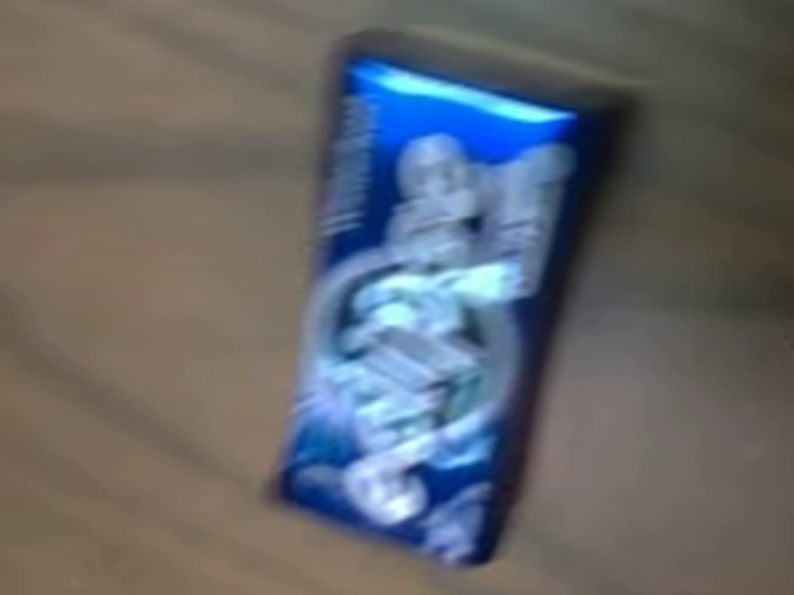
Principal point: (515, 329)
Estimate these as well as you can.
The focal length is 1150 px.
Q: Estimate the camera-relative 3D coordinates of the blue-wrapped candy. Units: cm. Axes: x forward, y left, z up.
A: (17.3, 1.2, -0.1)
